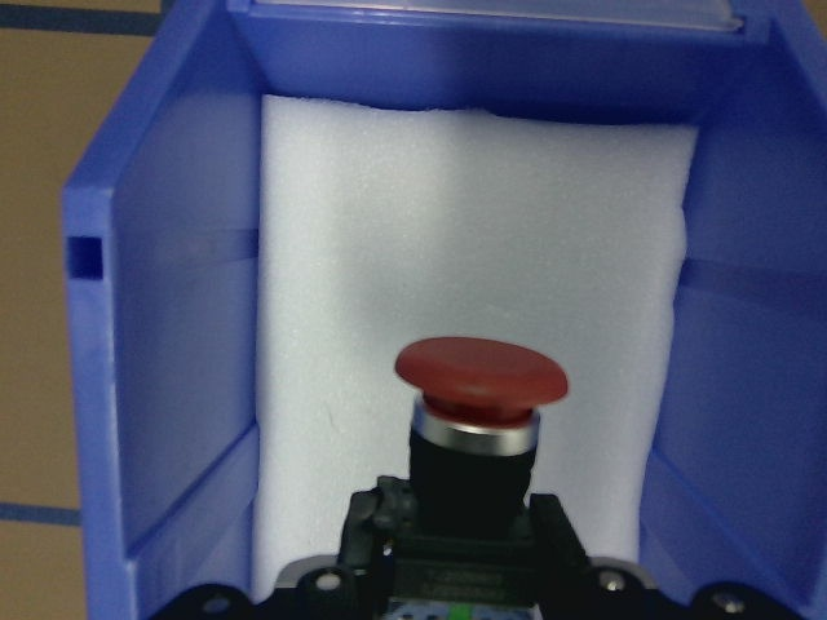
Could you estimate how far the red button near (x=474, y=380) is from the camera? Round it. about 5 inches
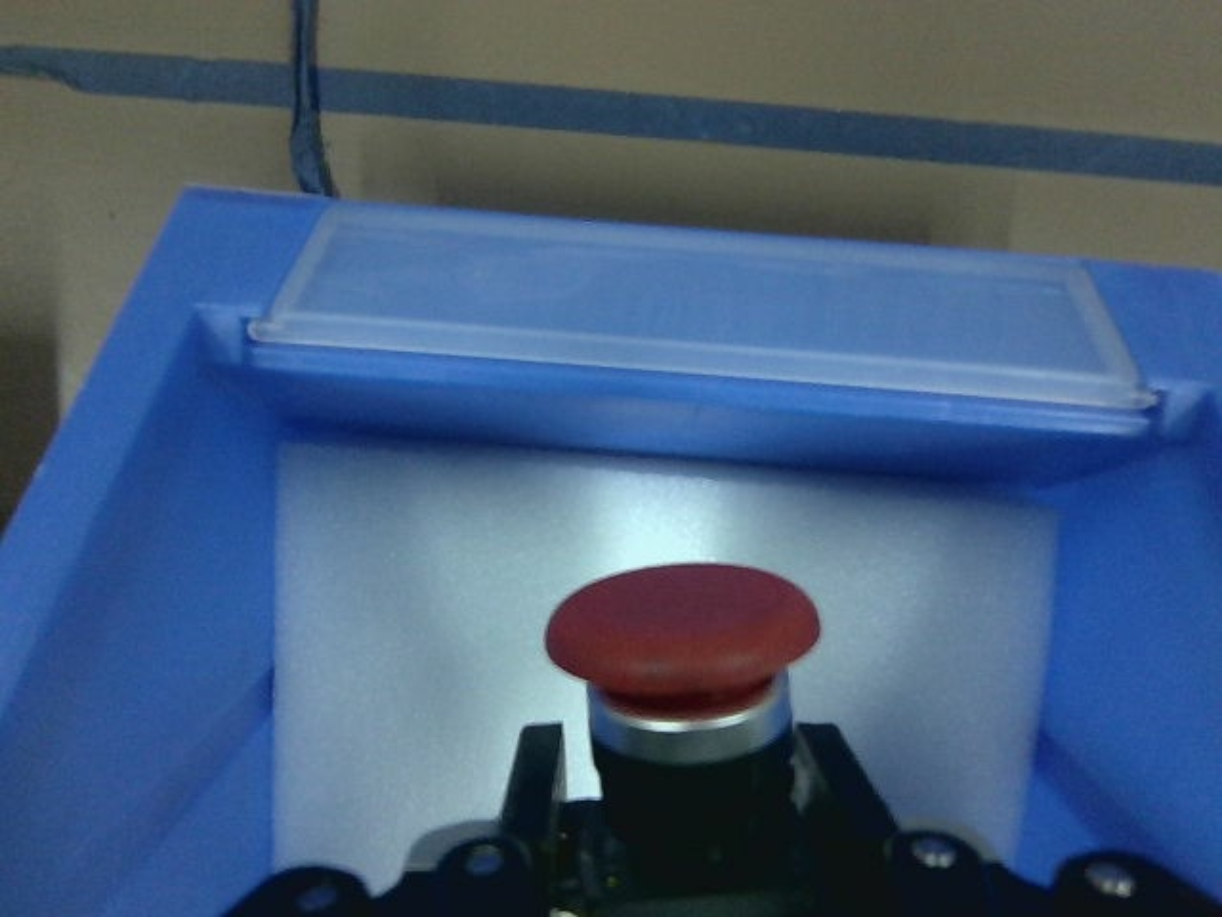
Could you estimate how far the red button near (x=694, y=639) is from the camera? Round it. about 5 inches
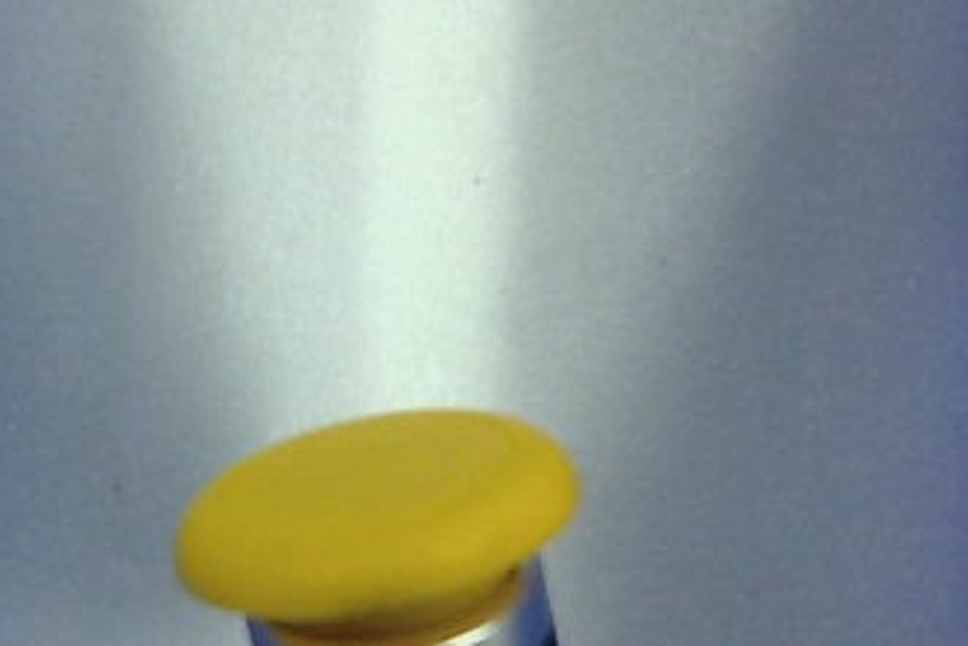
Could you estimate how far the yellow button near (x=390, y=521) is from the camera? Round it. about 5 inches
